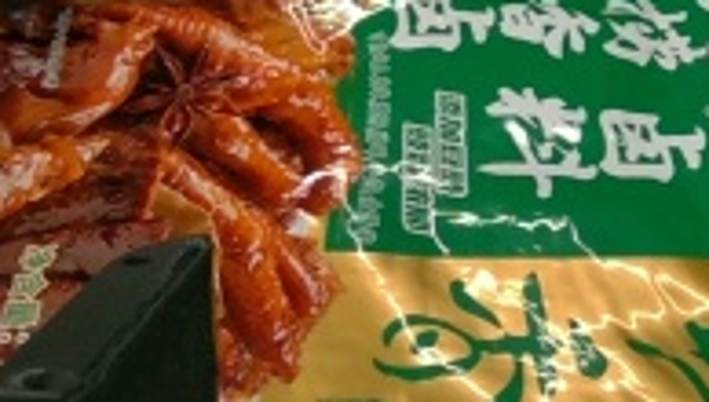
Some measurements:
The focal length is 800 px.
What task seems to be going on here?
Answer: The gripper seems to be approaching or handling a packaged food item, though it isn't clear what comes next.
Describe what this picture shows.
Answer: A close-up of a glossy green and gold food package with Chinese writing and a picture of reddish-brown braised food with star anise, with a black angular part at the lower left.
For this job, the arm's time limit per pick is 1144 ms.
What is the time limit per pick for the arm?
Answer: The time limit per pick is 1144 ms.
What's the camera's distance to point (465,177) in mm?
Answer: 172 mm
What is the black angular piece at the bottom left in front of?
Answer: A shiny printed food package
